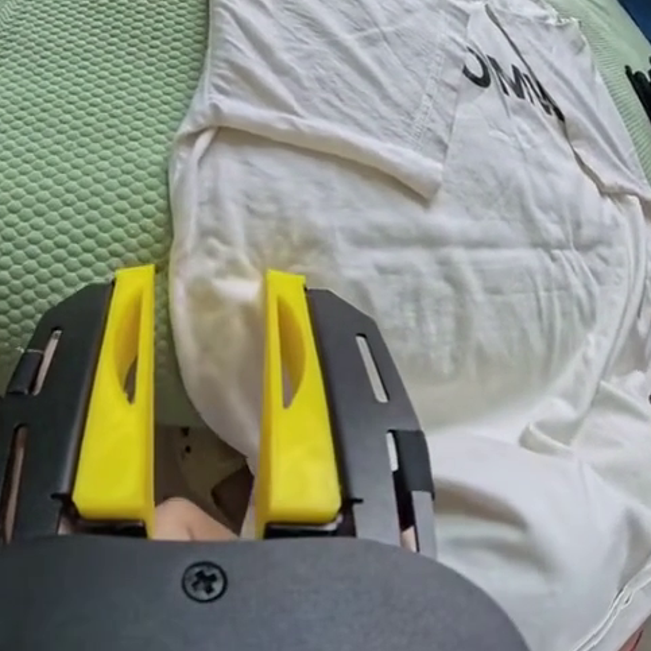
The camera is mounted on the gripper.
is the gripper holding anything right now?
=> No, the jaws are open and not gripping anything, though they're right by the edge of the white shirt.
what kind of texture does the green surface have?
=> It has a raised, honeycomb-like pattern of small bumps.
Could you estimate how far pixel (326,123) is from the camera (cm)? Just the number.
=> 21.6
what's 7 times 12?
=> 84
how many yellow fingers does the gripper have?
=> The gripper has two yellow fingers.
